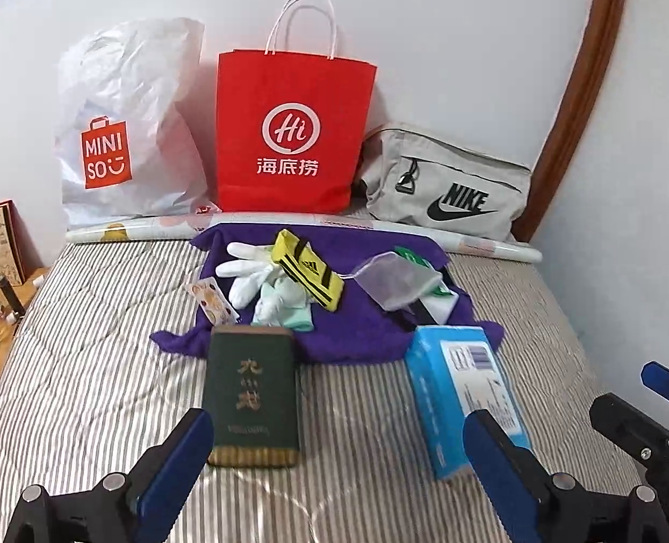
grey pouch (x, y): (446, 185)
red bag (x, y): (293, 131)
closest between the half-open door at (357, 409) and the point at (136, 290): Half-open door not visible.
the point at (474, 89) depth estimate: 56.5 cm.
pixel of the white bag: (129, 120)
